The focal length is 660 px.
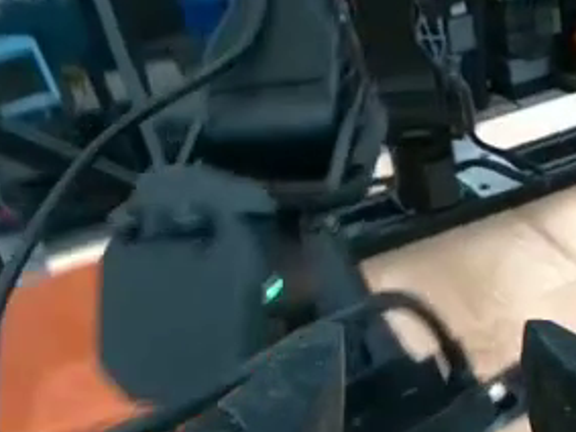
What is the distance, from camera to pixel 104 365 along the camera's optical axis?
0.215m

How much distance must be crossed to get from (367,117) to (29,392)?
1.081ft

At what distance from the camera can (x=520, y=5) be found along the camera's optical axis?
2755 mm

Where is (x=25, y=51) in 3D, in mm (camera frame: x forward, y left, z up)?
(2270, 845, 532)

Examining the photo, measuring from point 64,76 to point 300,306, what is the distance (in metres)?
2.362

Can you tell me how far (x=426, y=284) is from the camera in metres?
0.505

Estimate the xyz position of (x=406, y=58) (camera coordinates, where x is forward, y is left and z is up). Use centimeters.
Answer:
(48.3, -8.8, 11.6)

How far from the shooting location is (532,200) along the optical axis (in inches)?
22.41

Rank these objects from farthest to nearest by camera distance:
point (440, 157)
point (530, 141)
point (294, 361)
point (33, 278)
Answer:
point (530, 141) → point (440, 157) → point (33, 278) → point (294, 361)

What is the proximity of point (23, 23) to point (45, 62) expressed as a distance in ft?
0.448

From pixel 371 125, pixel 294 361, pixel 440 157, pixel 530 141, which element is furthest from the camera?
pixel 530 141

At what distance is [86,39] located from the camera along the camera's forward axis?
95.34 inches

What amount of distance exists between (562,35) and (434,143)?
8.863 ft

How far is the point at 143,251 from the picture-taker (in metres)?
0.218

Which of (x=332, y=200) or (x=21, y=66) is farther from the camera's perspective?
(x=21, y=66)

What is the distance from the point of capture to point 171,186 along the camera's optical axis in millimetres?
218

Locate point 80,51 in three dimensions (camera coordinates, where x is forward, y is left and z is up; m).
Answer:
(2.394, 0.708, 0.566)

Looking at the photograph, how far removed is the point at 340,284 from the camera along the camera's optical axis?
276 mm

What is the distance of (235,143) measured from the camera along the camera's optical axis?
27.1 centimetres

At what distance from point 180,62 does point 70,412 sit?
2868mm

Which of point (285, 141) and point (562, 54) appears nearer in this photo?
point (285, 141)

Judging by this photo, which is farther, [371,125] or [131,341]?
[371,125]

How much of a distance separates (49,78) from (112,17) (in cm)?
31.6
